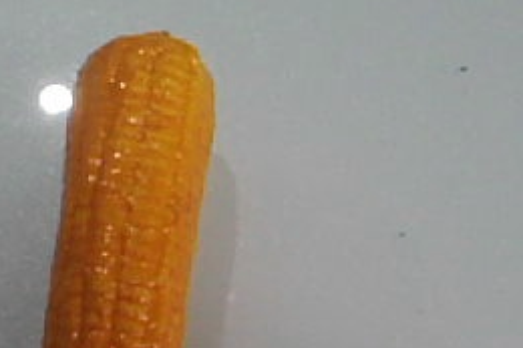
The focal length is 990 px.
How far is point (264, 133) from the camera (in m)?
0.33
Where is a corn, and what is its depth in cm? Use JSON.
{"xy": [137, 153], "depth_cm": 28.1}
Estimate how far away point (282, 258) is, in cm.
31.6
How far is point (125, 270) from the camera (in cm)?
27.1
